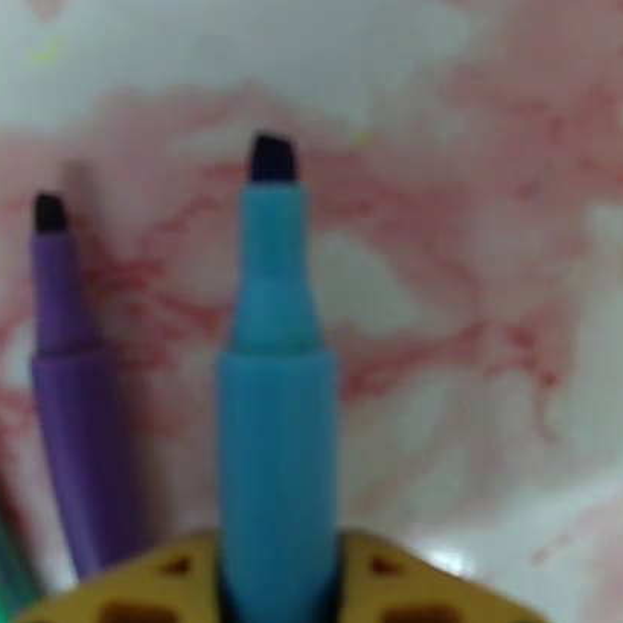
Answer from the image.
**If you stood in front of the camera, facing it, which way, left or right, would you turn your head to look straight at the purple marker at (93, 472)?**
right

**Does a tool sliding straight from the blue marker at (276, 363) to the purple marker at (93, 472) move toward the image's left edge?**
yes

